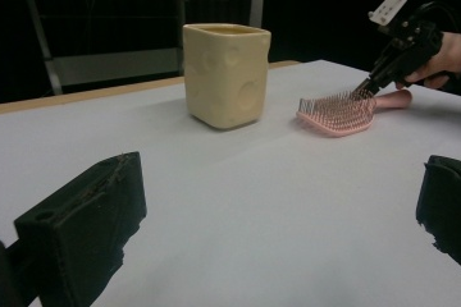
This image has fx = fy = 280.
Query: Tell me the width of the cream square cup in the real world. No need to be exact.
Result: 0.10 m
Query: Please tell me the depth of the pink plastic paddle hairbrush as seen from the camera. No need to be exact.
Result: 0.38 m
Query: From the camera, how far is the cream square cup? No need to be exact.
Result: 0.28 m
